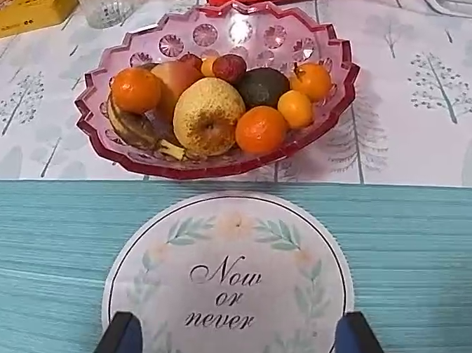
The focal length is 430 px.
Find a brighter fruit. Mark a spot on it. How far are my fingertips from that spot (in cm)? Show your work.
Where the fingertips would meet: pixel (241, 326), depth: about 12.9 cm
Brighter fruit: pixel (207, 113), depth: about 36.5 cm
Ahead = object depth - fingertip depth = 36.5 - 12.9 = 23.6 cm
Right of the fingertips: about -2.8 cm
Down from the fingertips: about -11.9 cm
Straight-line distance = sqrt(ahead^2 + right^2 + down^2) = sqrt(23.6^2 + (-2.8)^2 + (-11.9)^2) = 26.6 cm
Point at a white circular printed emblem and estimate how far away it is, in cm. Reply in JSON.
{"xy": [238, 288], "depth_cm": 34.0}
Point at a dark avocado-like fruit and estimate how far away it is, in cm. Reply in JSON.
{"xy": [261, 85], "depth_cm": 39.5}
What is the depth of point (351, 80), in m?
0.37
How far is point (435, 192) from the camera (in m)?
0.37
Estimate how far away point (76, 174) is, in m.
0.43
